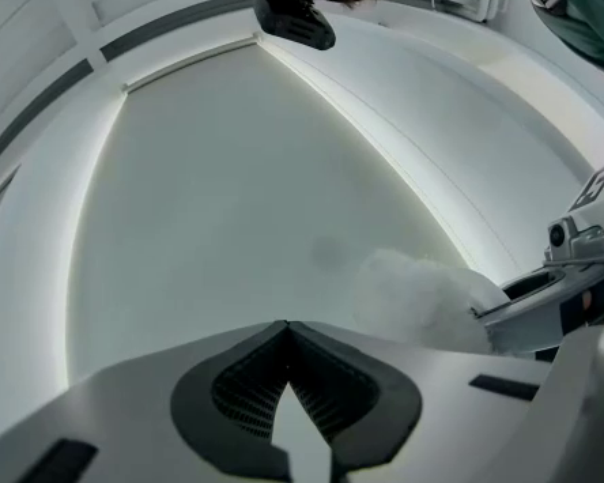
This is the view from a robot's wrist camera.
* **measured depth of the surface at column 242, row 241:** 315 millimetres.
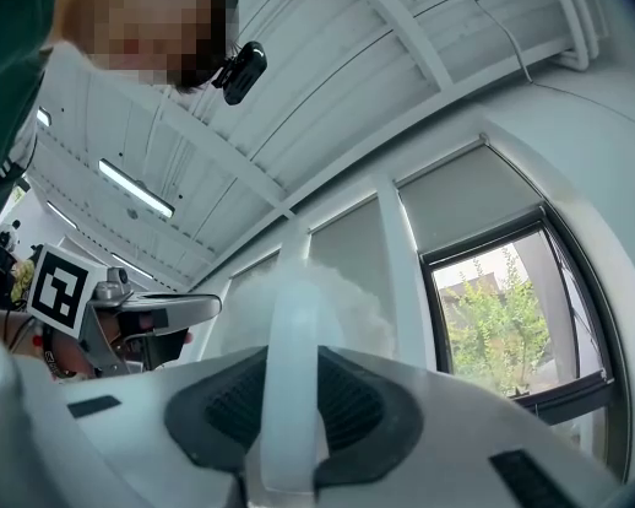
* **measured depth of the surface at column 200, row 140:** 1274 millimetres.
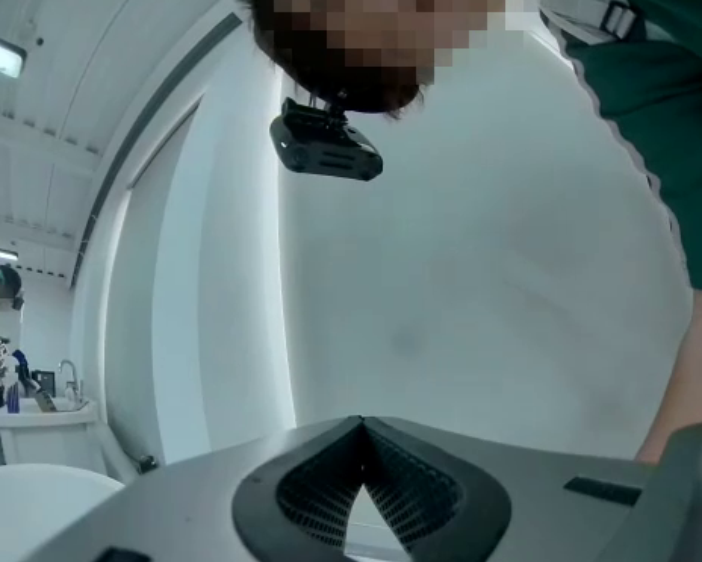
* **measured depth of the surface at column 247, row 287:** 400 millimetres.
